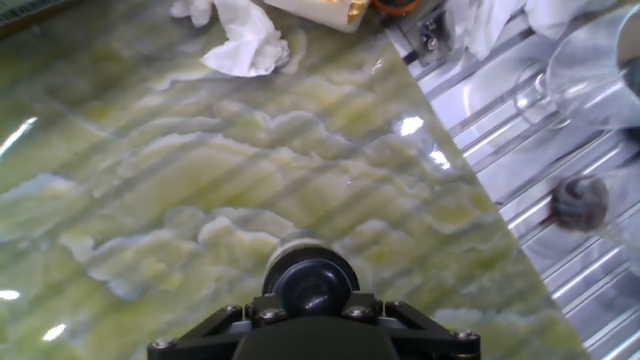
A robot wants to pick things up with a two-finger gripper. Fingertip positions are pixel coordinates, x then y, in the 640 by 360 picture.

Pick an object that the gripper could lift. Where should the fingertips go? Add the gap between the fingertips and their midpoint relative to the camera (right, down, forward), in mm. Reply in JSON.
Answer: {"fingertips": [[578, 237], [592, 166]], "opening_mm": 64, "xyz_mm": [233, 23, 402]}

